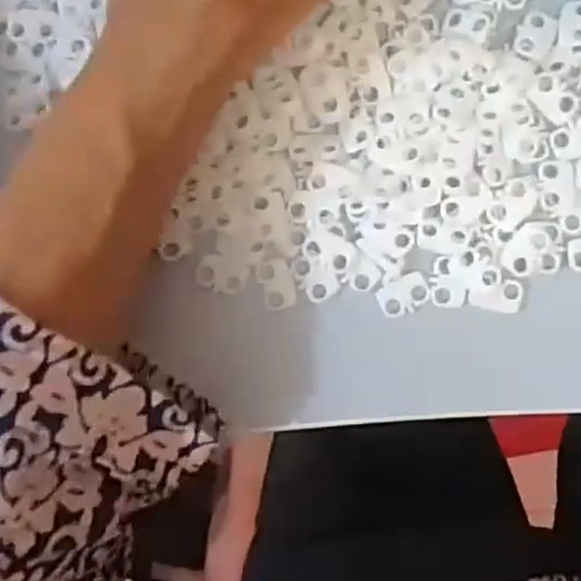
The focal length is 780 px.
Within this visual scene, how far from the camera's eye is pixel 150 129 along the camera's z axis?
23.3 centimetres

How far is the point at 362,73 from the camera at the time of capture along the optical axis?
267mm

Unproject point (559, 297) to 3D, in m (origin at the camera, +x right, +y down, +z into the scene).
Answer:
(0.103, 0.003, 0.288)

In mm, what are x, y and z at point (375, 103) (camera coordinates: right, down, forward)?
(30, -66, 268)

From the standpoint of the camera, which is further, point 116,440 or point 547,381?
point 547,381

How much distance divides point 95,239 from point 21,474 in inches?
2.77

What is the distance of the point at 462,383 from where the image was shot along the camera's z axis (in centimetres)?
29.5

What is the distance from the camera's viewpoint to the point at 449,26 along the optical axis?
267 millimetres

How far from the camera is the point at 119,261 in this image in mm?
254

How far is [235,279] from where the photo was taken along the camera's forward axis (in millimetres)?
279

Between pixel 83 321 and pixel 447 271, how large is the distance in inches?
4.67

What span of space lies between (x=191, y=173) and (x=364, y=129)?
0.207 feet

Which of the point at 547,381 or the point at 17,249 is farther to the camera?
the point at 547,381

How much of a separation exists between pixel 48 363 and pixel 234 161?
93 millimetres

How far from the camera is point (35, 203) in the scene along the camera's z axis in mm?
240

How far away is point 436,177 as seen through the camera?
26.2cm

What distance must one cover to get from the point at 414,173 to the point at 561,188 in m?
0.051

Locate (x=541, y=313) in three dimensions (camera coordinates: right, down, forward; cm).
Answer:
(9.7, 0.9, 29.1)

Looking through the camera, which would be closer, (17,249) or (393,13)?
(17,249)

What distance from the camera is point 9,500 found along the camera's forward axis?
9.38 inches

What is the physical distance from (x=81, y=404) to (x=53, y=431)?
0.011m
